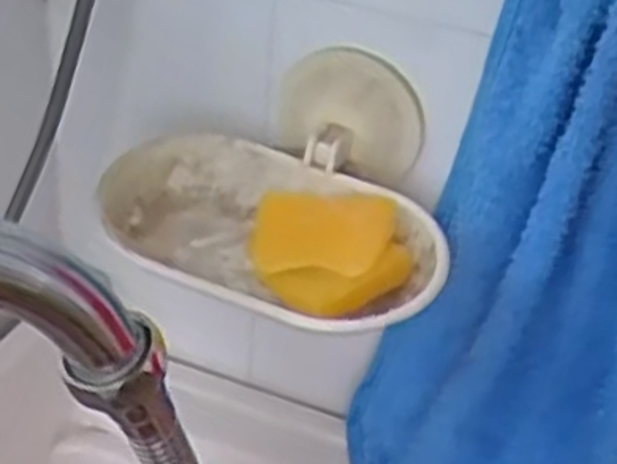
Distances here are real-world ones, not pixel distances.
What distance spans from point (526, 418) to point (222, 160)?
0.18 metres

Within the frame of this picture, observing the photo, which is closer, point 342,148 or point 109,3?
point 342,148

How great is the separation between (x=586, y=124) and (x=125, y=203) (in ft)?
0.62

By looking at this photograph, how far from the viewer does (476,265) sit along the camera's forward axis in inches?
18.71

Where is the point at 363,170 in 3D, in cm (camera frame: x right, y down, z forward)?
(2.5, -2.8, 47.2)

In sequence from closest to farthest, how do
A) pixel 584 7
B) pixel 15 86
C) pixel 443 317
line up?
1. pixel 584 7
2. pixel 443 317
3. pixel 15 86

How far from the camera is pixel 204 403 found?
1.848 ft

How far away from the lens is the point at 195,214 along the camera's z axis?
17.89 inches

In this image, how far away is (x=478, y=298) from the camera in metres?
0.48

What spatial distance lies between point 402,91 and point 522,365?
0.434 ft

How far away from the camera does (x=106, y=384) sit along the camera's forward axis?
0.24 metres

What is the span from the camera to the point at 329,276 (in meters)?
0.41

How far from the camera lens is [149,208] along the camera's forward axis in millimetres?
446

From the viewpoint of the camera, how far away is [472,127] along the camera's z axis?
444 millimetres

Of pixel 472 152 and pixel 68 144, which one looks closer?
pixel 472 152

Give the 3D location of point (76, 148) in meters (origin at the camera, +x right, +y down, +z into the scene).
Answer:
(-0.122, -0.044, 0.560)

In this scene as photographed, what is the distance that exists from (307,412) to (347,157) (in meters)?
0.17

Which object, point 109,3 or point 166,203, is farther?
point 109,3

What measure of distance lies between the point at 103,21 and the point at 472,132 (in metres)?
0.19

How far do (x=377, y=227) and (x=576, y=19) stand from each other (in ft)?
0.38

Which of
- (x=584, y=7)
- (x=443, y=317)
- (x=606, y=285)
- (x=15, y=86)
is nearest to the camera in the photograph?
(x=584, y=7)

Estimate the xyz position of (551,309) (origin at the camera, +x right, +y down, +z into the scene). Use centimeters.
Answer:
(10.4, 3.3, 45.0)

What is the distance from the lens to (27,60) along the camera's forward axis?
54.9 cm
